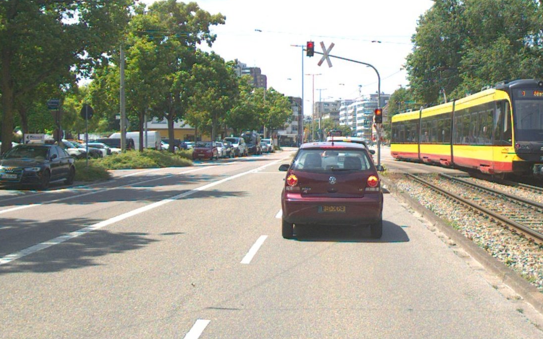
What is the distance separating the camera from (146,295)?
814cm

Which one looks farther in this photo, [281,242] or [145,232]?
[145,232]

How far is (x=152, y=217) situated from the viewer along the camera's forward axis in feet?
52.4

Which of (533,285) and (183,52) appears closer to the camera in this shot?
(533,285)

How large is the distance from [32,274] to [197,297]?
249 cm

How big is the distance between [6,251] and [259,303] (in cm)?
492

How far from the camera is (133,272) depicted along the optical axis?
30.9 ft

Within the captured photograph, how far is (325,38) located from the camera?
136 feet

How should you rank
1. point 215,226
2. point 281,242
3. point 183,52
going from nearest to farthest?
1. point 281,242
2. point 215,226
3. point 183,52

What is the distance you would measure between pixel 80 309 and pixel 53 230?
6680mm

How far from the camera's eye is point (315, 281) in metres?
8.72

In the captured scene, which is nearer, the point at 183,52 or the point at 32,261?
the point at 32,261

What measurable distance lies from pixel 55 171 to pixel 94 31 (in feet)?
21.2

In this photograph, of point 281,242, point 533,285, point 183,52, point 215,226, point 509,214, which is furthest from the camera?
point 183,52

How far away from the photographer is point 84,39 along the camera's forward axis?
104 feet

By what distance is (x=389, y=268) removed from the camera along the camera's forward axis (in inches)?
376

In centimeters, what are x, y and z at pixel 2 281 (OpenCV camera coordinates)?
(-285, 114, 889)

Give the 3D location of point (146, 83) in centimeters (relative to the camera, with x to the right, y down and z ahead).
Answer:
(-818, -545, 5365)

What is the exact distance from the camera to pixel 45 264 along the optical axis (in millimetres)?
9930

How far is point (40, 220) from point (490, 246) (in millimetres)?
8756

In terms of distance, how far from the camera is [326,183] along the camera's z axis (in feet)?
39.8

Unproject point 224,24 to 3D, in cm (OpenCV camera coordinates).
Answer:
(-369, -1096, 6361)

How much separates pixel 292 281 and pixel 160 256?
2488 millimetres
